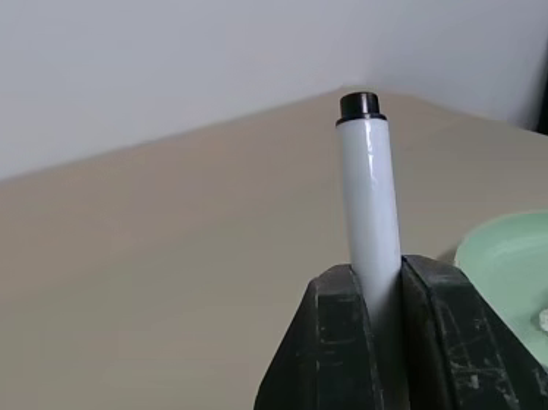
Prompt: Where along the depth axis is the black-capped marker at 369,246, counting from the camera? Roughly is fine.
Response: 4 in

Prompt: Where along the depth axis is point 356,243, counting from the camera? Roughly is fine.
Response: 4 in

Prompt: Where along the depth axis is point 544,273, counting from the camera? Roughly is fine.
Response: 15 in

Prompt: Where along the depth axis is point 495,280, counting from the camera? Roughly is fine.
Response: 15 in

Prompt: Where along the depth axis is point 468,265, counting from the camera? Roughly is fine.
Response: 15 in

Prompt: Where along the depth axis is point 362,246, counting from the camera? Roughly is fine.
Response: 4 in

